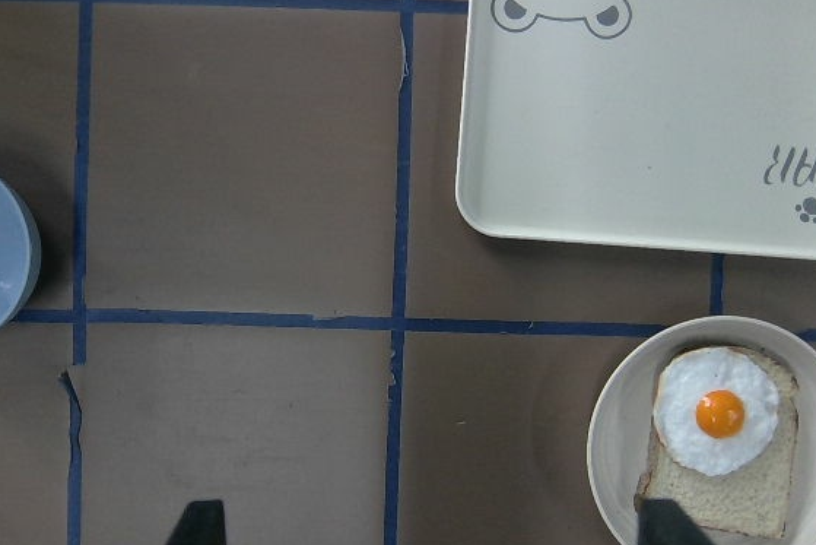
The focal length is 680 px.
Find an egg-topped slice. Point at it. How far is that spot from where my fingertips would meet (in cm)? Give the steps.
Where the fingertips would meet: pixel (425, 517), depth: about 16.0 cm
Egg-topped slice: pixel (717, 399), depth: about 48.1 cm
Forward = object depth - fingertip depth = 48.1 - 16.0 = 32.1 cm
Right of the fingertips: about 23.2 cm
Down from the fingertips: about 3.3 cm
Straight-line distance = sqrt(forward^2 + right^2 + down^2) = sqrt(32.1^2 + 23.2^2 + 3.3^2) = 39.7 cm
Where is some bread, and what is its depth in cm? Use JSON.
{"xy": [743, 501], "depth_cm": 49.5}
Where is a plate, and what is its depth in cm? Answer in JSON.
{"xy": [618, 440], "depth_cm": 50.4}
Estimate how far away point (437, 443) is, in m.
0.513
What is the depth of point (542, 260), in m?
0.510
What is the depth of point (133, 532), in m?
0.514
